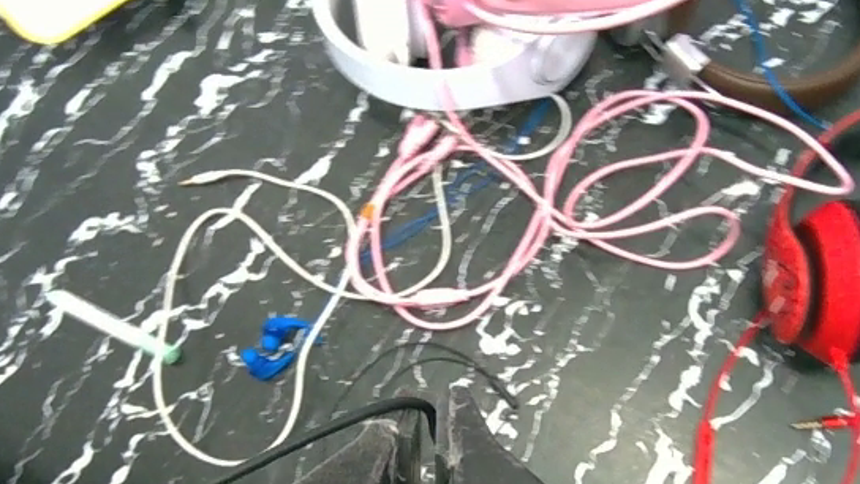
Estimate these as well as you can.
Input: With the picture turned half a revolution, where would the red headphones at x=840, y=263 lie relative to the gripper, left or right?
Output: Left
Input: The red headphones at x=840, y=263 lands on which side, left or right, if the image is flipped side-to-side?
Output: Left
